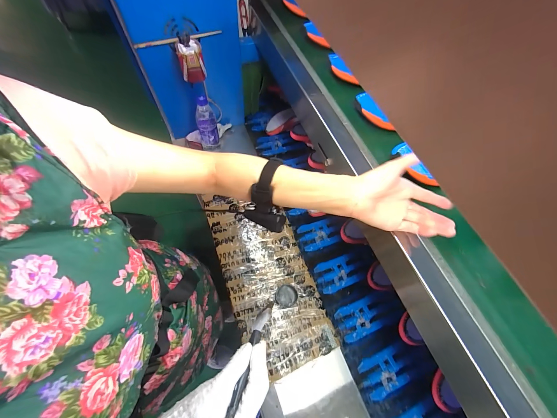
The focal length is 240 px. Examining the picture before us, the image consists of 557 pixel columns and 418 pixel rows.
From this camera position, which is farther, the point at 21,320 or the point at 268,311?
the point at 268,311

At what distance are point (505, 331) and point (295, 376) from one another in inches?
39.83

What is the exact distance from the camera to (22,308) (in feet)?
0.547

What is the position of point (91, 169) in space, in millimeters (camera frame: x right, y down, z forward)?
(-181, -38, 230)

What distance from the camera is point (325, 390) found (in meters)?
1.032

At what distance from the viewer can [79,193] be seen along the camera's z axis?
19.9cm

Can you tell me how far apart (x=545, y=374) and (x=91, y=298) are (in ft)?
1.728

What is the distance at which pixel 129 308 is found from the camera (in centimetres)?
24.0

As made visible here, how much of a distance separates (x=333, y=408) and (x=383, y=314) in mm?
272

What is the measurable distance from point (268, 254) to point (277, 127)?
0.532 m

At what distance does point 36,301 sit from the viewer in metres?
0.173

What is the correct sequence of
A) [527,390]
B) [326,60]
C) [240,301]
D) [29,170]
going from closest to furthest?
[29,170] < [527,390] < [326,60] < [240,301]

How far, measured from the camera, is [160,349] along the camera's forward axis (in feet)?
1.146

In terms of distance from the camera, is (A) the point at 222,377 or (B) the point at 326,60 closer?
(A) the point at 222,377

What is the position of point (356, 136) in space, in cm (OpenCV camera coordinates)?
(15.7, -14.6, 47.5)

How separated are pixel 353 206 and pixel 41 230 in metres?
0.317

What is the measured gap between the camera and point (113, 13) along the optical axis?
594mm

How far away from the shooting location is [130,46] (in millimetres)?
622

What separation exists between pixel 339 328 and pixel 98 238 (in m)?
0.651

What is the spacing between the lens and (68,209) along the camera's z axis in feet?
0.624

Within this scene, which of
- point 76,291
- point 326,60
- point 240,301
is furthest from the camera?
point 240,301

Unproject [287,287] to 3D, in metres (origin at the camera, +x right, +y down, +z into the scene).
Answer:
(0.025, 0.222, 0.669)

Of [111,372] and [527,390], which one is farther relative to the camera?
[527,390]
